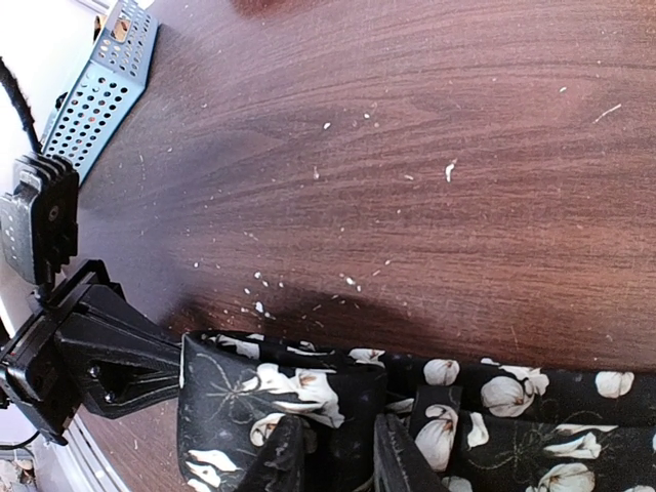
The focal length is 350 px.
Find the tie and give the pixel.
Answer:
(492, 395)

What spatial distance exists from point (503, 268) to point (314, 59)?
0.149m

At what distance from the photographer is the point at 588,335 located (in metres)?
0.082

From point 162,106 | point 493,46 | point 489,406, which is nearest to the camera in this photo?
point 489,406

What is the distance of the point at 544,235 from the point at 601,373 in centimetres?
4.7

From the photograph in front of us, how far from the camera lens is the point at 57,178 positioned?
110 mm

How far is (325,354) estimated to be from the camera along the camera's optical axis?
10.8cm

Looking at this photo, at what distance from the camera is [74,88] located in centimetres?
28.8

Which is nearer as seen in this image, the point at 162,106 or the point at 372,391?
the point at 372,391

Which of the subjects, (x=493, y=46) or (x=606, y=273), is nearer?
(x=606, y=273)

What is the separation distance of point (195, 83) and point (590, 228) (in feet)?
0.965

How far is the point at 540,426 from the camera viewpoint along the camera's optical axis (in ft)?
0.247

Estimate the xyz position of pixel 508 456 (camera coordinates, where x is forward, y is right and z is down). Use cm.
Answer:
(7.7, 5.0, 6.0)

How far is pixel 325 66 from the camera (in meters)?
0.171

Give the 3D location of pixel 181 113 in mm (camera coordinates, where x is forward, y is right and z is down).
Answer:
(258, -126, -109)

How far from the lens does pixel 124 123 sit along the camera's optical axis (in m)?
0.357

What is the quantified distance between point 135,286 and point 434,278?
224 mm

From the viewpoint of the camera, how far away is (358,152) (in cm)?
14.5
